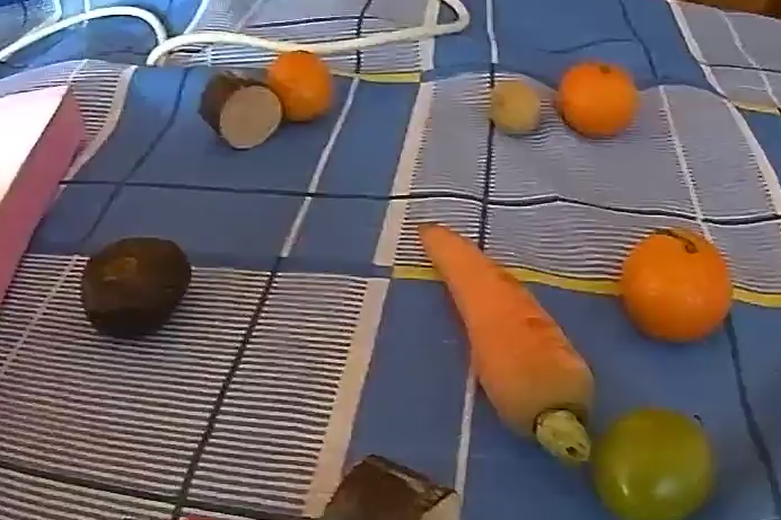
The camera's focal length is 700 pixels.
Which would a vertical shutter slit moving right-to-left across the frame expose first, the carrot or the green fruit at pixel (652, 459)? The green fruit.
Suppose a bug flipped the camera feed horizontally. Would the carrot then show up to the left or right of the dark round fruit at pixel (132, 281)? Left.
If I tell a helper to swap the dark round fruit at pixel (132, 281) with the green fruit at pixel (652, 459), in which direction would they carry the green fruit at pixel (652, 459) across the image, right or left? Left.
